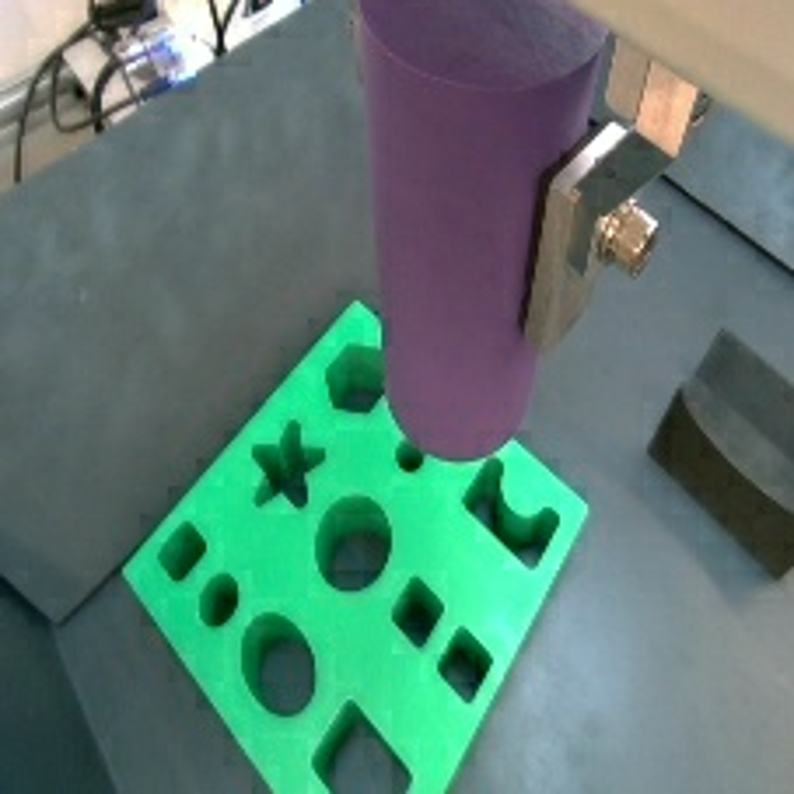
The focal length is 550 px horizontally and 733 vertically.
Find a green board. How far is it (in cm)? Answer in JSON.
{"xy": [393, 589], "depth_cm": 36.7}
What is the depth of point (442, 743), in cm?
32.6
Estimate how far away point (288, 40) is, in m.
0.466
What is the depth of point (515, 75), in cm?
9.6
